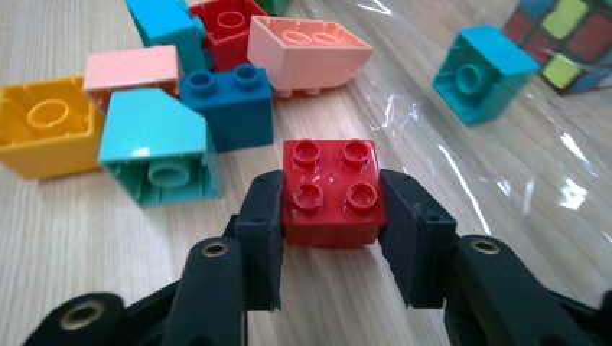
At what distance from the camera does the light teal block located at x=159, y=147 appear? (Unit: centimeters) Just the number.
9.5

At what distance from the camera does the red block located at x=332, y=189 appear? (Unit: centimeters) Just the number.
9.4

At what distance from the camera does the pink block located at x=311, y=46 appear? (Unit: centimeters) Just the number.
12.4

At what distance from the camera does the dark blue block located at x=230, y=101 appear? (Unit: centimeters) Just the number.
11.0

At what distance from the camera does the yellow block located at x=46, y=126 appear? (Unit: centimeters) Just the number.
10.9

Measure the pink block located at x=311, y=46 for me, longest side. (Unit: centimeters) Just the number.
5.4

